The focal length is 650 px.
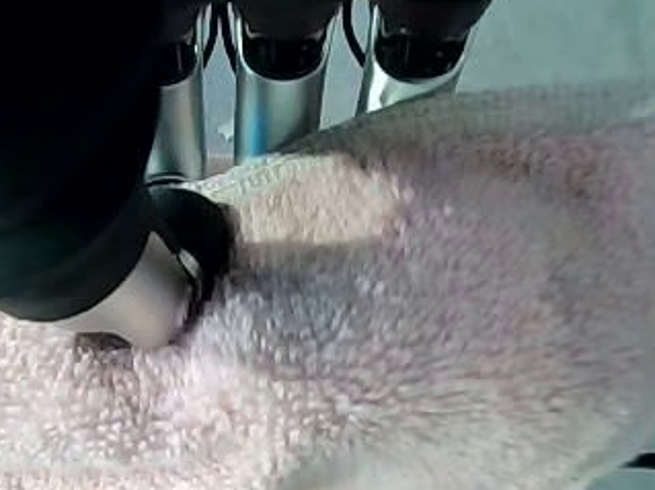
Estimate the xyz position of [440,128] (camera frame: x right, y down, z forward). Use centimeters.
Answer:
(1.8, -1.9, 12.0)

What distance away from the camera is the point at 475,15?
0.11 meters

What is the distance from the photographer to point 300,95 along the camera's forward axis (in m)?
0.12

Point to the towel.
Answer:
(417,355)

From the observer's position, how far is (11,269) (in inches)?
2.57

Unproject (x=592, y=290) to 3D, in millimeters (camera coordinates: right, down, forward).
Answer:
(47, 9, 126)

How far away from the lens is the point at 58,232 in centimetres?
6.5

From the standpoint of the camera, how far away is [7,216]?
0.192ft

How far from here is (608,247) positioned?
12.5cm

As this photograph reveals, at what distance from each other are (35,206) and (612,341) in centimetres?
10.8

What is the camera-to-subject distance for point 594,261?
125 mm

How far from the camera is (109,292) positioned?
0.285 ft
